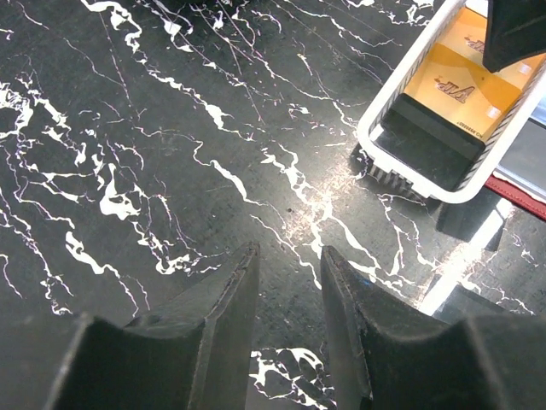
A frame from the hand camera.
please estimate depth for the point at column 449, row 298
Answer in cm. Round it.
About 30 centimetres.

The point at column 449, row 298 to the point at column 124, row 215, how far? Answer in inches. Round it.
Around 12 inches, point to point.

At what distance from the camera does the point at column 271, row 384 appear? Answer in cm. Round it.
Looks like 30 centimetres.

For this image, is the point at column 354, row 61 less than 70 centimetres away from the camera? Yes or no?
Yes

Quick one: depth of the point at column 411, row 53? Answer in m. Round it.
The point at column 411, row 53 sits about 0.30 metres away.

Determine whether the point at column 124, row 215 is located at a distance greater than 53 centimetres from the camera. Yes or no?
No

